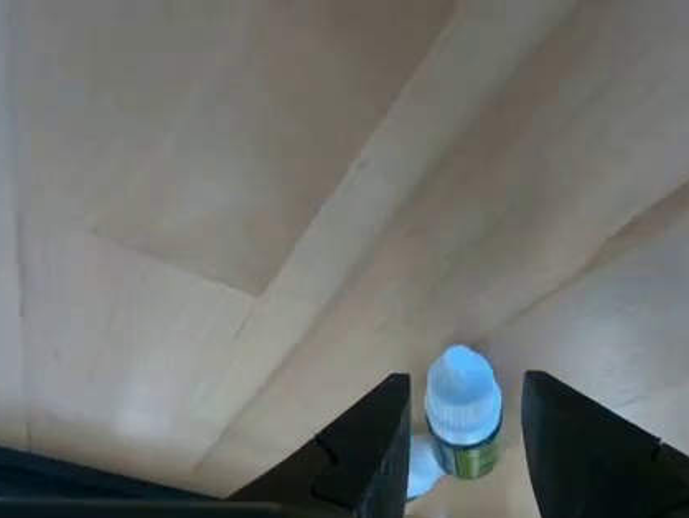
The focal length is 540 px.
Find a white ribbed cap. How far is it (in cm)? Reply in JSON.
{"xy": [464, 398], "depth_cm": 11.2}
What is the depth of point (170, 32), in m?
0.067
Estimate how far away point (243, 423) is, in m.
0.178
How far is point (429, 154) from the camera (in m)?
0.079
